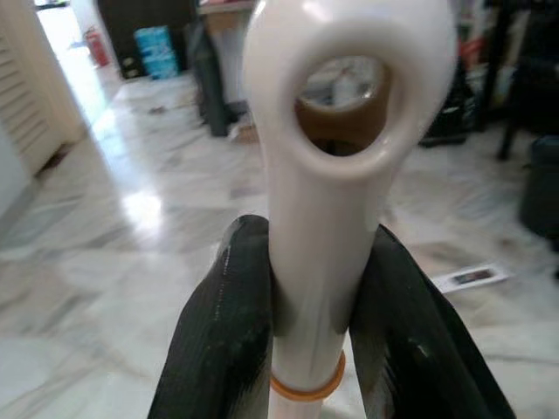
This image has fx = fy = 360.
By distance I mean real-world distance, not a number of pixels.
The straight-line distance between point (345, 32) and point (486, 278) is 1134 mm.
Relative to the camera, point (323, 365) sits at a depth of 99 mm.
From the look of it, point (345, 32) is 61 mm from the camera.
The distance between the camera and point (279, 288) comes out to 74 mm.
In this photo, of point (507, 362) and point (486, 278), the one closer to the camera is point (507, 362).
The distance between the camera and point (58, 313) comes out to 1064 mm.
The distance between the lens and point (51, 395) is 860 mm.
